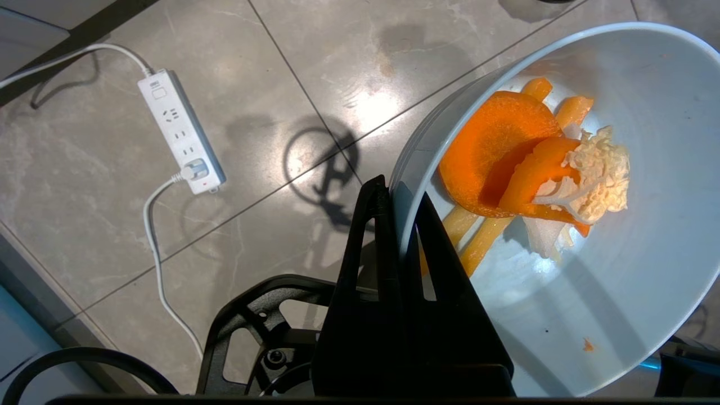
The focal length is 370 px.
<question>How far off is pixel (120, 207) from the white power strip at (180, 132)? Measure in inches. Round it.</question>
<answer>8 inches</answer>
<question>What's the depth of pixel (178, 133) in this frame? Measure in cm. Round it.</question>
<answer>63 centimetres</answer>
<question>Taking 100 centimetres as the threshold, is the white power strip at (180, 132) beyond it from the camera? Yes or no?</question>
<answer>no</answer>
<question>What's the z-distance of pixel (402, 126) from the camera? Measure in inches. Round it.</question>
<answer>27 inches</answer>
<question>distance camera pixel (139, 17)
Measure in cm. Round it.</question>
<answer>62 centimetres</answer>
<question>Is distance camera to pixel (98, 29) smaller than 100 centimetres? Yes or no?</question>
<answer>yes</answer>
